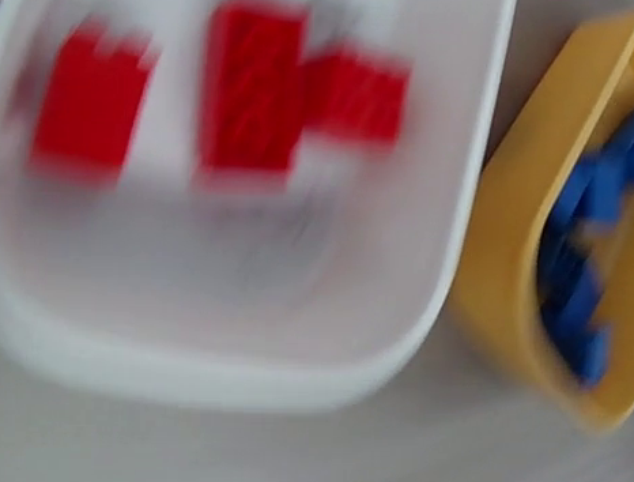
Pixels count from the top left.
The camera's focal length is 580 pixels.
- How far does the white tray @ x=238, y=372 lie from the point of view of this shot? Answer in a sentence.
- The camera is 15.5 centimeters from the white tray @ x=238, y=372.
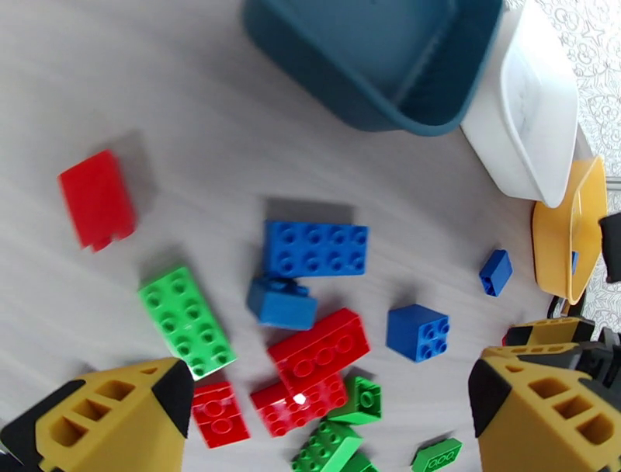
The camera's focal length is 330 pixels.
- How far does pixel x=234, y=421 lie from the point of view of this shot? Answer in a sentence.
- The camera is 17.7 centimeters from pixel x=234, y=421.
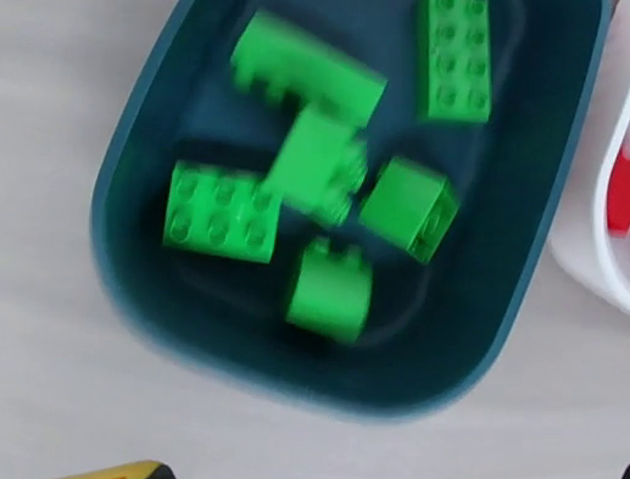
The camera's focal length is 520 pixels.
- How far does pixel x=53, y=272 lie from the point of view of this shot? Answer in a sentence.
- The camera is 21.7 centimeters from pixel x=53, y=272.
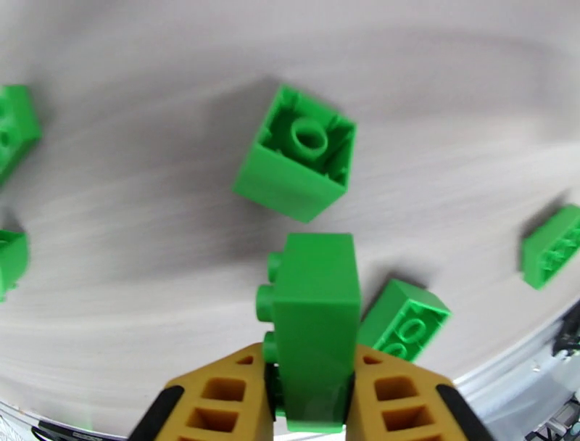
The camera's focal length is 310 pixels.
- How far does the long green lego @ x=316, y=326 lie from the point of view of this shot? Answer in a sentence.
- The camera is 6.2 centimeters from the long green lego @ x=316, y=326.
